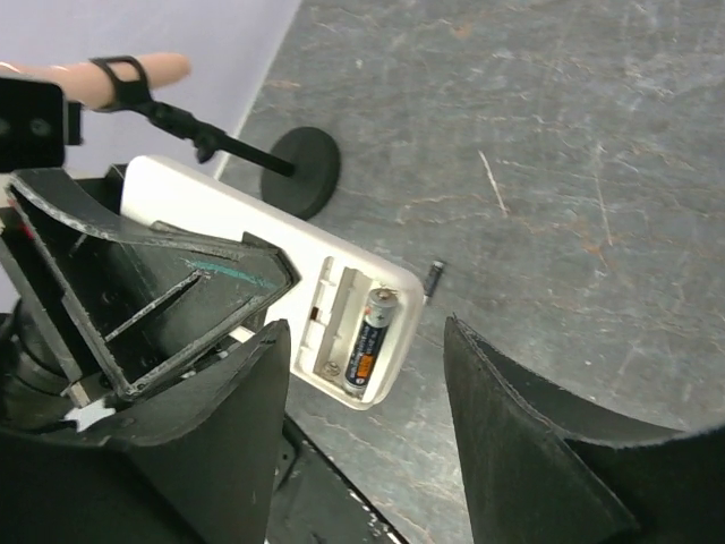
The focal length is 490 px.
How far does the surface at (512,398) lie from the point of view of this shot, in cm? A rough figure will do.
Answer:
8
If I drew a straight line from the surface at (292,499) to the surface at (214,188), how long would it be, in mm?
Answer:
420
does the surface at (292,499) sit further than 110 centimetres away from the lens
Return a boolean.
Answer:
false
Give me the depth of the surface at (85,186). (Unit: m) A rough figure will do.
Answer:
0.22
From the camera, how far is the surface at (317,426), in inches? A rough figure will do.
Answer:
20
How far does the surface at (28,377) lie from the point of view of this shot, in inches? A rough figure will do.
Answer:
9
